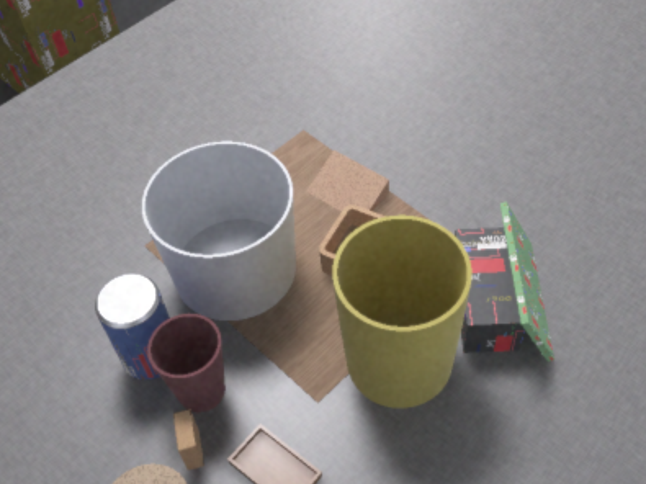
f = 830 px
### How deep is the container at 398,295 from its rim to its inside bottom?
172mm

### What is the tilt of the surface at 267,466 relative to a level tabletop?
0 degrees

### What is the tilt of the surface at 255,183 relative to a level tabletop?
87 degrees

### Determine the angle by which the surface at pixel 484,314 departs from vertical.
90 degrees

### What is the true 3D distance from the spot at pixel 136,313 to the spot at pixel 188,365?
107mm

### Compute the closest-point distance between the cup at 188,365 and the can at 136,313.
7mm

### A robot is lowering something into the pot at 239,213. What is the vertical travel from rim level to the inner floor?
134mm

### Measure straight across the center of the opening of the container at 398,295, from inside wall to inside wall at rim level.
127mm

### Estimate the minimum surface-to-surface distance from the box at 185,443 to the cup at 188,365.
15mm

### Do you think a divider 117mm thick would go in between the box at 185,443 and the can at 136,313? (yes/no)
no

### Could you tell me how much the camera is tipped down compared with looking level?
54 degrees

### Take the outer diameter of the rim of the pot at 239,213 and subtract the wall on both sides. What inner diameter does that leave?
159mm

